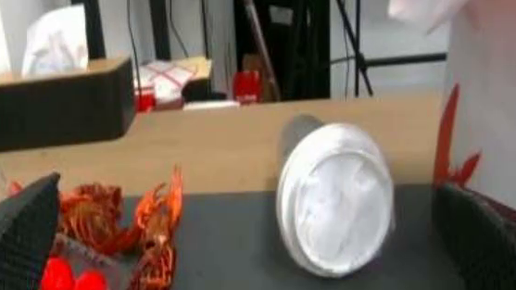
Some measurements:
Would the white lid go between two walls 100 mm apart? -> Yes
